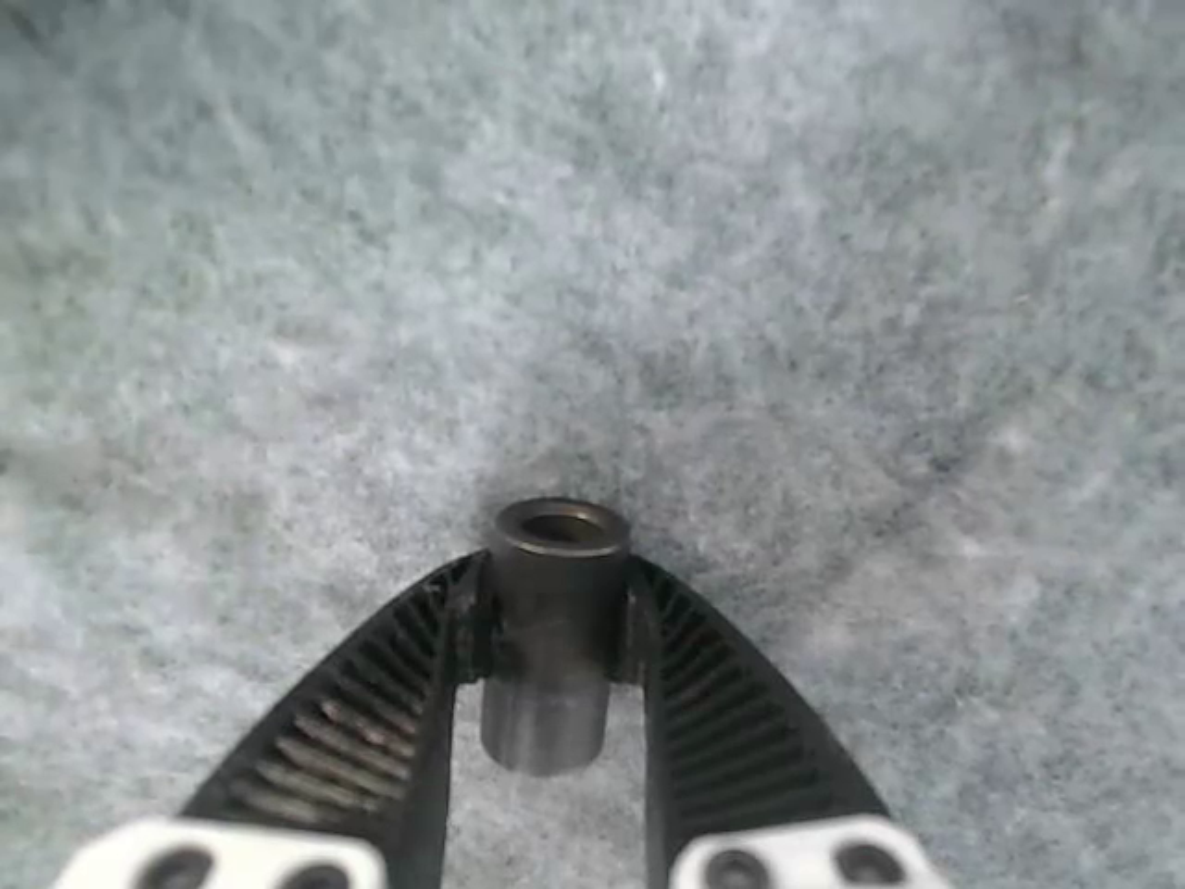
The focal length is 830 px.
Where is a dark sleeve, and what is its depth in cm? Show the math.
Position in the image: (550, 688)
Opposite edges: (526, 772), (568, 501)
Size in the image = √((568 - 526)² + (772 - 501)²) = 274 px
Physical size ≈ 3.8 cm
Distance from the camera = focal length · physical size / size in the image = 830 · 3.8 / 274 = 11.5 cm
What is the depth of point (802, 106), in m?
0.101
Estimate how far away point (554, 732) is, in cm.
11.4
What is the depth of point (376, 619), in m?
0.104
